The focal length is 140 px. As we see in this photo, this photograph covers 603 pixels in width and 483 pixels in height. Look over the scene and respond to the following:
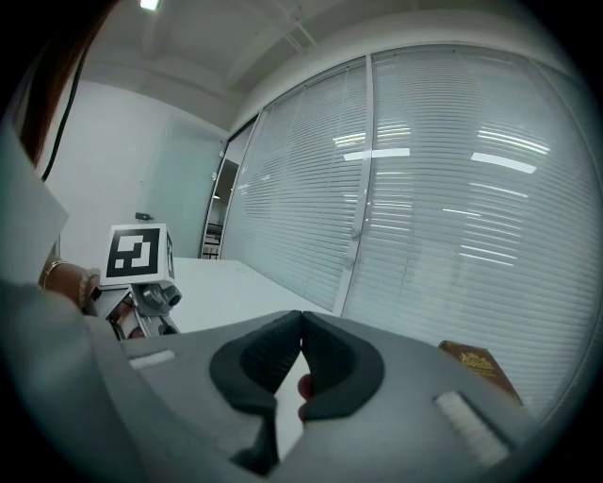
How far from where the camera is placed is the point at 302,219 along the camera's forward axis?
647mm

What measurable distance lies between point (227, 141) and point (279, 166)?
70.31 inches

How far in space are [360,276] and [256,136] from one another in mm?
1449

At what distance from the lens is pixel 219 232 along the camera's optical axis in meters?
2.031

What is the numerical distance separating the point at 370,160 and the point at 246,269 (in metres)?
0.836

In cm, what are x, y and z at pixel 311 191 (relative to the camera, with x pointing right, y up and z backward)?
(3.7, 22.9, -64.0)

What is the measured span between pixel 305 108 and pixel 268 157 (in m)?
0.446

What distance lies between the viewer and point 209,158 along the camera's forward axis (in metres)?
1.701

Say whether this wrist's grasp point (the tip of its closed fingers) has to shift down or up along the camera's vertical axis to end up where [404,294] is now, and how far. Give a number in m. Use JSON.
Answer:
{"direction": "down", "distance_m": 0.114}

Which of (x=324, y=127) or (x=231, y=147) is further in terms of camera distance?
(x=231, y=147)

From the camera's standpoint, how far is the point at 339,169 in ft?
1.828

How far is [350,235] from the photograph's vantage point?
498mm

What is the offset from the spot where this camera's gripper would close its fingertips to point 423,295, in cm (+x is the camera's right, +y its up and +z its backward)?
(36.1, -11.1, -22.2)

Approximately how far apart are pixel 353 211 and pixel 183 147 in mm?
2368

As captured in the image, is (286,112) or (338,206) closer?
(338,206)

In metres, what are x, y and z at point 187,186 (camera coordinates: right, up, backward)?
(-1.600, 0.747, -1.580)

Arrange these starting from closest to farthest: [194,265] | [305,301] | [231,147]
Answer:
[305,301] < [194,265] < [231,147]

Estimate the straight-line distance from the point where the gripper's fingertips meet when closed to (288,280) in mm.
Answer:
567

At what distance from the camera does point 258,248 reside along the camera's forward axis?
83.2 centimetres

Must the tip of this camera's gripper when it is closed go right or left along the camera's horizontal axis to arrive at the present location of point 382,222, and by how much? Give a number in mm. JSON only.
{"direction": "right", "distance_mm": 270}

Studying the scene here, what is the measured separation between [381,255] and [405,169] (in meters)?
0.309

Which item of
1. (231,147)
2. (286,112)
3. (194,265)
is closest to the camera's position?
(194,265)

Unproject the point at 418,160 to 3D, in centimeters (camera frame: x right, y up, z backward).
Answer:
(39.4, 27.1, -36.7)

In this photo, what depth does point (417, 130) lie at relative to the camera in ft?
1.192

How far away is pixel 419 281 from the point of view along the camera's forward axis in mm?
343

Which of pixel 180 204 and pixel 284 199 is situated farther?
pixel 180 204

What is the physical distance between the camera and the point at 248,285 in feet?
1.917
